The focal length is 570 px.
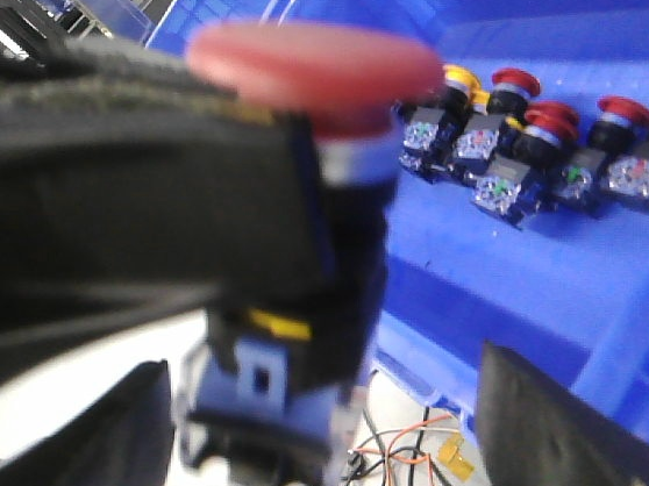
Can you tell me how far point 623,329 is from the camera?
0.19 meters

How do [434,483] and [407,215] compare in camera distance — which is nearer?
[407,215]

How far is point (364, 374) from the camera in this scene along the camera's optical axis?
105mm

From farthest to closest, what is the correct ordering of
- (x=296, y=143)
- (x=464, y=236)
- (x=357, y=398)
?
(x=464, y=236) > (x=357, y=398) > (x=296, y=143)

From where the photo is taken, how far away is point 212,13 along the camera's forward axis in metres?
0.93

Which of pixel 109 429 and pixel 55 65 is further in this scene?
pixel 55 65

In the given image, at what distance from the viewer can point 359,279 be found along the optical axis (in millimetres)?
93

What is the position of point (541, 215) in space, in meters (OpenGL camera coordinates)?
(0.162, 0.020, -0.432)

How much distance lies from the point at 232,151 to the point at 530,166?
1.197ft

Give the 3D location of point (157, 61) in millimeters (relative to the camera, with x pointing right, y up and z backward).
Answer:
(-32, 35, -110)

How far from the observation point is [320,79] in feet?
0.24

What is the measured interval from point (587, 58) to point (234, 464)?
469 millimetres

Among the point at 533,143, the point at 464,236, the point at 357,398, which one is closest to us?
the point at 357,398

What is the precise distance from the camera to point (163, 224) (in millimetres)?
79

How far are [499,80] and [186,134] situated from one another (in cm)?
42.3

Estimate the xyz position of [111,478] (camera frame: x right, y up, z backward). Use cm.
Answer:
(-3.2, -3.5, -8.6)

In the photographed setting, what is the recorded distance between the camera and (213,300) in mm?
83

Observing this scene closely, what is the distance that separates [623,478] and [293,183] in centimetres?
5.4

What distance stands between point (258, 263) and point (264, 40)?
0.03m

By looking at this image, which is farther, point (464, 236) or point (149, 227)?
point (464, 236)

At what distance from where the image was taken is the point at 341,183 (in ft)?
0.27

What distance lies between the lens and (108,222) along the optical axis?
81 mm
